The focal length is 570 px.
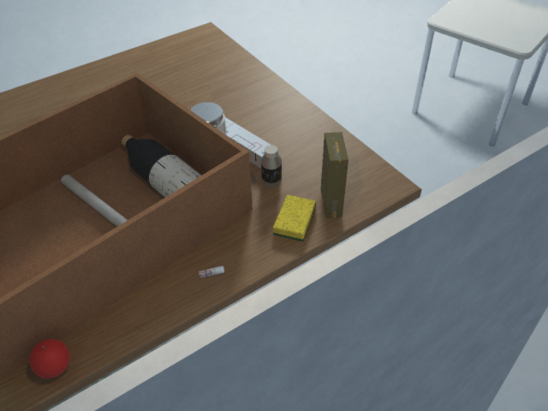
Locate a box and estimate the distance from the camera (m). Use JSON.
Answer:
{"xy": [334, 174], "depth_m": 1.165}

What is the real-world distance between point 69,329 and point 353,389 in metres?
0.569

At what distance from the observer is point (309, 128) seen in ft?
4.854

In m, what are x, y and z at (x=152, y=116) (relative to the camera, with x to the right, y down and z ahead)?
(-0.295, -0.218, 1.393)

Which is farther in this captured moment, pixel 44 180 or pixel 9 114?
pixel 9 114

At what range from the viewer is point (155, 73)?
5.463 ft

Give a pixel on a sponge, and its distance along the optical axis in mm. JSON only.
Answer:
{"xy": [294, 217], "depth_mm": 1226}

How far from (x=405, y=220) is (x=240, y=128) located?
908mm

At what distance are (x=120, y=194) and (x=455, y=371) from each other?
0.802 m

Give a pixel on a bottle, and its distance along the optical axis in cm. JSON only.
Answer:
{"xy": [271, 167], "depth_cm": 128.1}

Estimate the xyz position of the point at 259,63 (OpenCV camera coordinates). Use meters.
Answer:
(-0.042, -0.419, 1.693)

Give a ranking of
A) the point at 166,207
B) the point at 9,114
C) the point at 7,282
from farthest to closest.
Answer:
1. the point at 9,114
2. the point at 7,282
3. the point at 166,207

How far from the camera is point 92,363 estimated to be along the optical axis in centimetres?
102.0

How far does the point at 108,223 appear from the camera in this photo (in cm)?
125.0

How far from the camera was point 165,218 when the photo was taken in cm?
108.3

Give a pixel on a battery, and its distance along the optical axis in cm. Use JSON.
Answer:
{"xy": [211, 271], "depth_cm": 114.3}

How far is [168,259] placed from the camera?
1157mm

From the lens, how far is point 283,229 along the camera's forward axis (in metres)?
1.205

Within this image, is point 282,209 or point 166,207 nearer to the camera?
point 166,207

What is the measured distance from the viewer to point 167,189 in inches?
48.56

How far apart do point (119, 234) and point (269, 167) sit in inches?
15.69
